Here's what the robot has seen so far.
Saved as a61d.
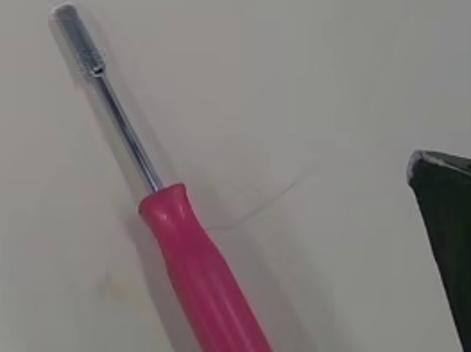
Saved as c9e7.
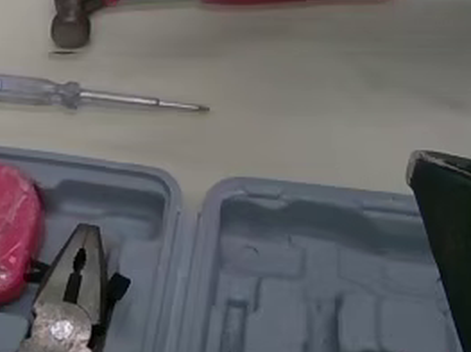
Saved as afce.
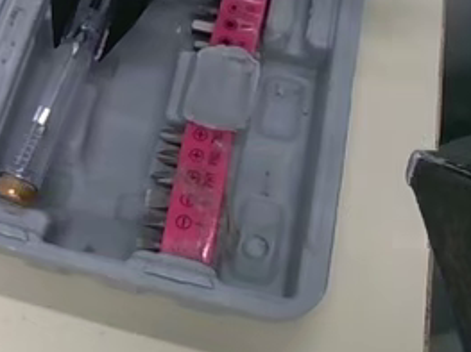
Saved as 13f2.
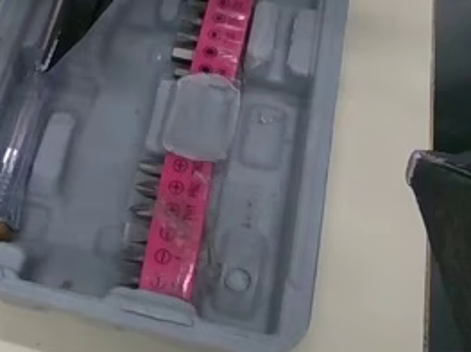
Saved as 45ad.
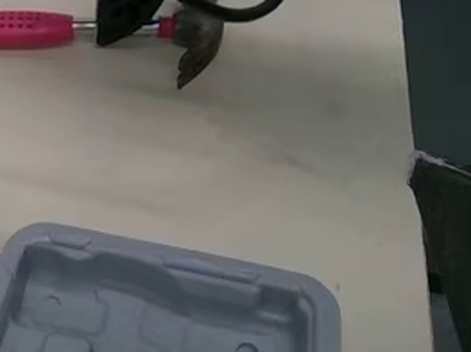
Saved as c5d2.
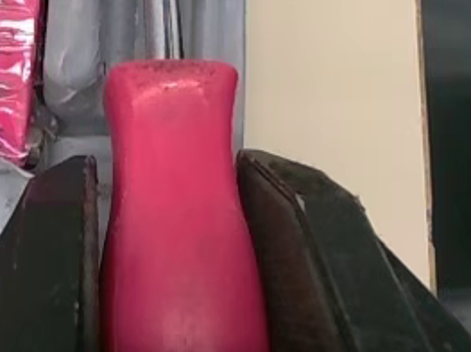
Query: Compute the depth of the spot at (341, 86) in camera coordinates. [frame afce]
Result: Approximately 25.5 cm
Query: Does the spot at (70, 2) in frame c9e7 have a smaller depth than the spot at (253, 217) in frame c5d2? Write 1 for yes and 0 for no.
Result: 0
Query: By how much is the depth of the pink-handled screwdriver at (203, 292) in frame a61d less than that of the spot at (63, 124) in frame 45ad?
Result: 7.6 cm
